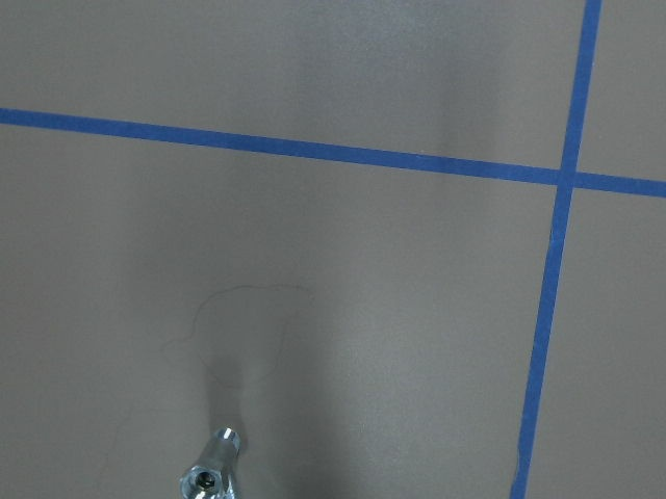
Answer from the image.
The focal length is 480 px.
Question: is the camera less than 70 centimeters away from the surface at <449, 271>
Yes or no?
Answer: Yes

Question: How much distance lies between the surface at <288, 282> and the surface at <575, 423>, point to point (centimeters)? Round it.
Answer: roughly 22 centimeters

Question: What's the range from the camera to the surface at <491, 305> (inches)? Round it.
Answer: Looks like 13 inches.

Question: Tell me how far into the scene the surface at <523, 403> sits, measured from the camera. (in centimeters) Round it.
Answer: Approximately 32 centimeters.

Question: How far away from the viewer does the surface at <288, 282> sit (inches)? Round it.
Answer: 13 inches.

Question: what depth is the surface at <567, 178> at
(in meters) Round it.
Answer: 0.31 meters from the camera.

